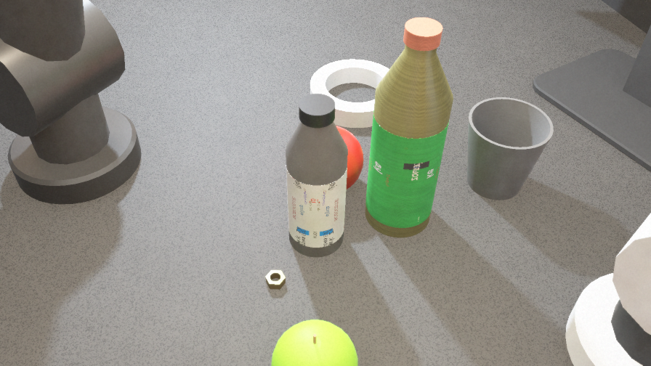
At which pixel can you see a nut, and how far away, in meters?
(275, 275), 0.572 meters

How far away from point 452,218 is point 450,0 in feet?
1.57

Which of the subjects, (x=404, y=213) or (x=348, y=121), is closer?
(x=404, y=213)

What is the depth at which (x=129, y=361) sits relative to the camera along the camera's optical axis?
0.51 m

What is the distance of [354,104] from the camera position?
0.73 metres

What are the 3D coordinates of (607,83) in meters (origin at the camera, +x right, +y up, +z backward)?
(0.370, 0.131, -0.797)

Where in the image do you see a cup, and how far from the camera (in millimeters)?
(501,162), 605 millimeters

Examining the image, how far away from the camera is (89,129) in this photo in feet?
2.04

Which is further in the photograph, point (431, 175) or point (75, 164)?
point (75, 164)

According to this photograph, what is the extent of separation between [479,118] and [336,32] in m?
0.33

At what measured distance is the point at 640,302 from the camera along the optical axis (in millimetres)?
425

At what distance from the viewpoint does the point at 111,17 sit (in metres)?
0.92

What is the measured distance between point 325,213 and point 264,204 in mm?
113

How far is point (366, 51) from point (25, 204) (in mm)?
481

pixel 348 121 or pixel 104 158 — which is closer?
pixel 104 158

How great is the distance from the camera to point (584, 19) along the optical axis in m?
0.94

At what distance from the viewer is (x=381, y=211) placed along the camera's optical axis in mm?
597

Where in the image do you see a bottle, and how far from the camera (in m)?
[316,179], 0.520 m

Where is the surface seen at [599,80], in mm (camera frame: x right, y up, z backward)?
(361, 135, -801)

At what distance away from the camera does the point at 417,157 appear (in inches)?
21.19
